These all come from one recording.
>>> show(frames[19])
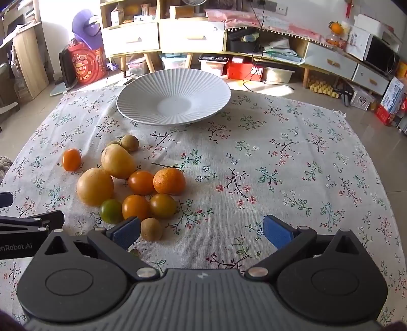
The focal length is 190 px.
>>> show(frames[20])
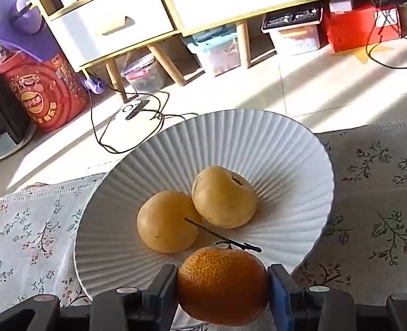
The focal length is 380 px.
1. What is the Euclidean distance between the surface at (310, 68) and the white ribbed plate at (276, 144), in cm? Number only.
83.4
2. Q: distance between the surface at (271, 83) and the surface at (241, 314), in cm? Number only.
100.2
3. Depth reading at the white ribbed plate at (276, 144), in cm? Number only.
30.3
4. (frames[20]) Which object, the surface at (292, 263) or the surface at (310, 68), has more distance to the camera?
surface at (310, 68)
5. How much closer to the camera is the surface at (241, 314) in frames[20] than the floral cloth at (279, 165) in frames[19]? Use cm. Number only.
14.6
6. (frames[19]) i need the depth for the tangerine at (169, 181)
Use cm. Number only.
21.2
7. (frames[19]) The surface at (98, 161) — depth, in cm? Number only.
26.0
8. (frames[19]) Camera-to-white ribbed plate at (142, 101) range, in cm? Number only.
33.2
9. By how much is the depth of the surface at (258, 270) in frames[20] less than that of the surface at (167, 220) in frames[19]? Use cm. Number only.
8.3
